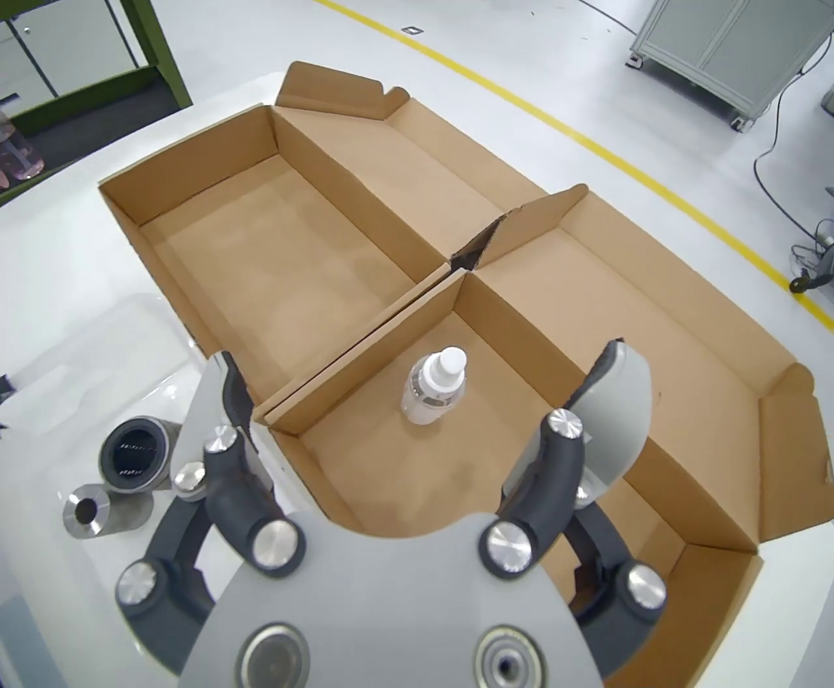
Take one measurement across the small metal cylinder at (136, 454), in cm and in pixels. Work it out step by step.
Actual size ≈ 5.2 cm
Edges: (131, 493), (143, 416)
Apparent size = sqrt((143 - 131)^2 + (493 - 416)^2) = 78 px
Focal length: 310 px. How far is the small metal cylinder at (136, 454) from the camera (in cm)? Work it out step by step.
Depth = focal length * actual size / apparent size = 310 * 5.2 / 78 = 20.7 cm
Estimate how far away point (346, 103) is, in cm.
44.0
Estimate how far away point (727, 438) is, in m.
0.26
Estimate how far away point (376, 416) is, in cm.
29.4
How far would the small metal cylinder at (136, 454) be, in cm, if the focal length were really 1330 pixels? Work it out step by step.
Depth = focal length * actual size / apparent size = 1330 * 5.2 / 78 = 88.7 cm
